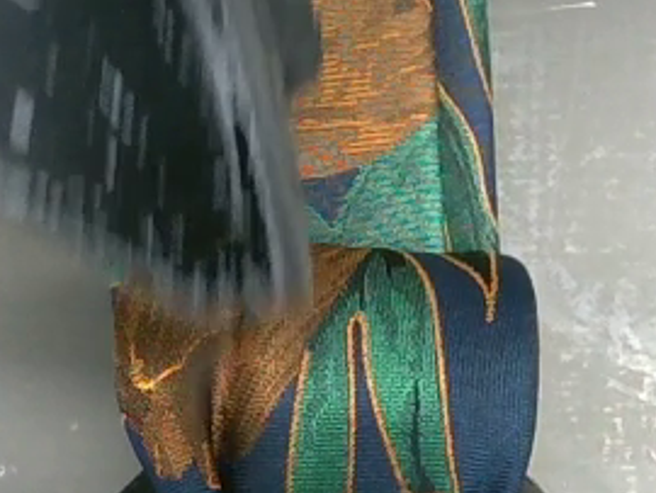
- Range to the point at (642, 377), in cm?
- 15.4 cm
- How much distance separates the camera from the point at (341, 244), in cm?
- 11.4 cm
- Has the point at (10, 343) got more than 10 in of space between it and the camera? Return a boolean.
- false
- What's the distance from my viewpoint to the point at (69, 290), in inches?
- 6.5 in
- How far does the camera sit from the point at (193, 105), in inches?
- 3.1 in
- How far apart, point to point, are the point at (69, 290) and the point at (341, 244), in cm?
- 6.9 cm
